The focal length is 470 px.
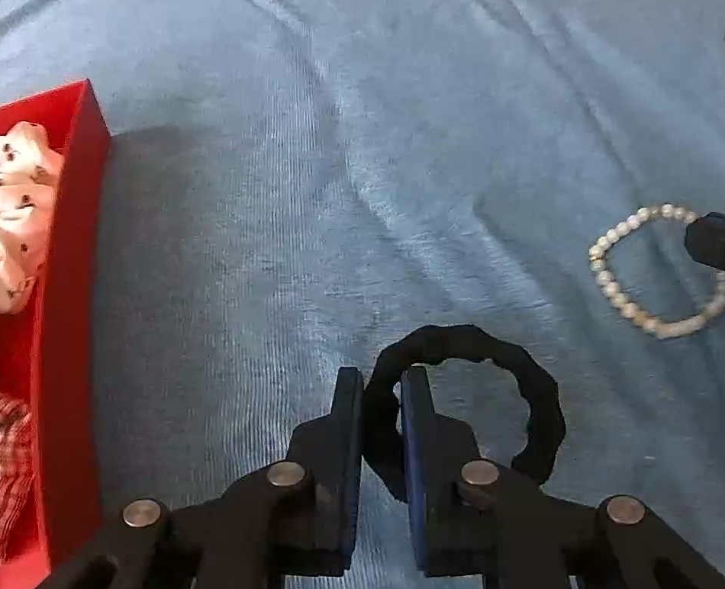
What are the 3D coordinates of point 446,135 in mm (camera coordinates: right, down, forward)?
(38, -72, 202)

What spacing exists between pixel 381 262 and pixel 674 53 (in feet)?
0.955

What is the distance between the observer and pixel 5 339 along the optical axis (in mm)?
139

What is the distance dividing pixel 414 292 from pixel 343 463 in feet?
0.287

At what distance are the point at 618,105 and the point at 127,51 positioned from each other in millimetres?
290

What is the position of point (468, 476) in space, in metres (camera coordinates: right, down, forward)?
(0.019, 0.033, 0.078)

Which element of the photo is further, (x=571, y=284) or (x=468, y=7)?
(x=468, y=7)

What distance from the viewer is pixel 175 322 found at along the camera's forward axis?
15.5 cm

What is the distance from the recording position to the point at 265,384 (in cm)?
14.6

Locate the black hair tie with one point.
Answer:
[540, 405]

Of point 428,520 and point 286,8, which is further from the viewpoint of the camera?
point 286,8

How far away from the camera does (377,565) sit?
119mm

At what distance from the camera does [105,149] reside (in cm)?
18.6

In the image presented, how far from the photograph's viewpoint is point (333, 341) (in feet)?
0.505

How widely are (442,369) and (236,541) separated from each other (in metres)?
0.098

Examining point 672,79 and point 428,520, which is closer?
point 428,520

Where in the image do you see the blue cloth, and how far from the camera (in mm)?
(388,115), 205 mm

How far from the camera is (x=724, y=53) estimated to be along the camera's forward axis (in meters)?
0.269

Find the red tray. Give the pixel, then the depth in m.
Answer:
(78, 237), 0.149 m

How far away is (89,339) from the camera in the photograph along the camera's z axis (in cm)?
14.7
